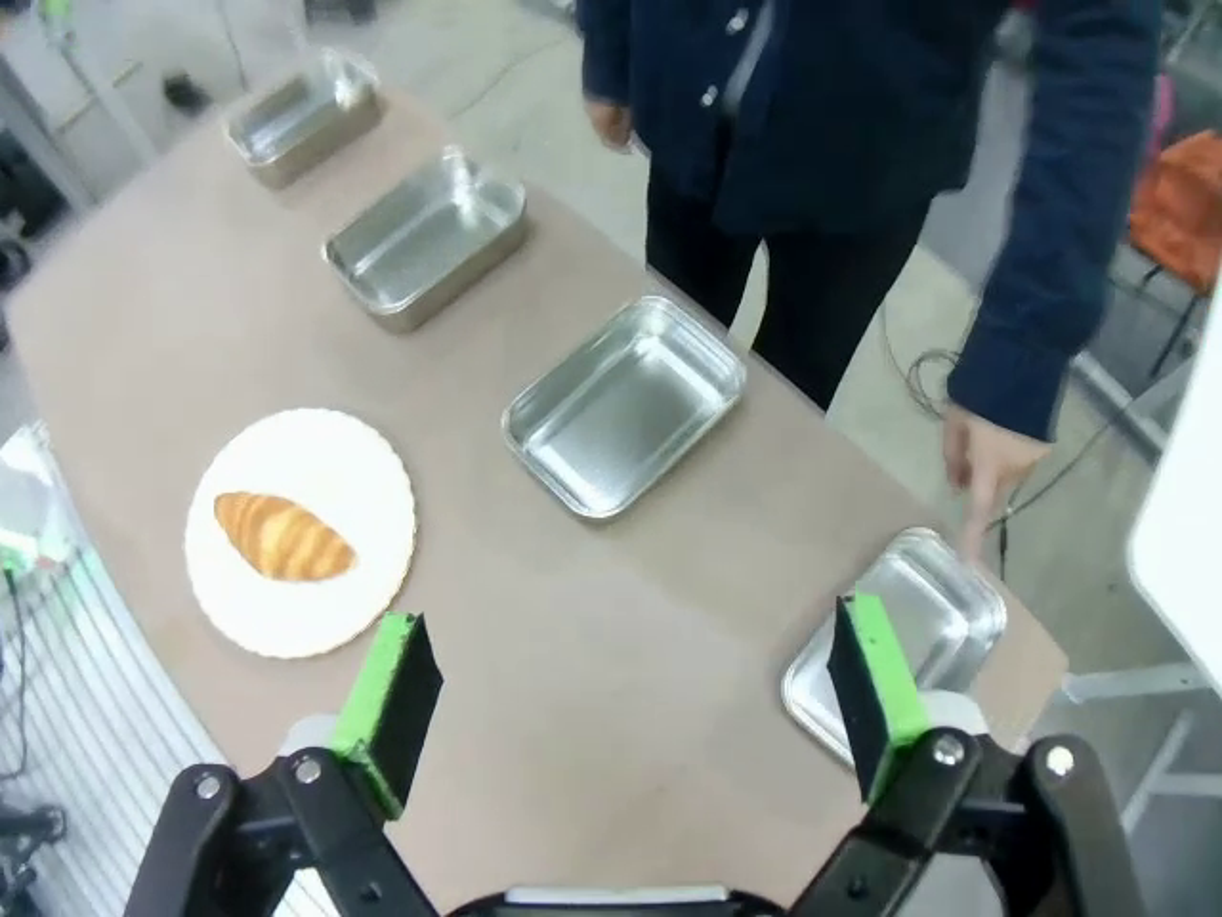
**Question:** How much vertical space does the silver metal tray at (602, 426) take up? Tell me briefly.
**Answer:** It's 4.8cm tall.

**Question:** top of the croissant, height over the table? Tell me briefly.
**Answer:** It reaches 4.7cm.

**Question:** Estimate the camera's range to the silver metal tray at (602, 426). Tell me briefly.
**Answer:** It's 59.5cm away.

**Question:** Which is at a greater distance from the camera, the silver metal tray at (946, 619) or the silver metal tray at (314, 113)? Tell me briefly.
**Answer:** The silver metal tray at (314, 113) is more distant.

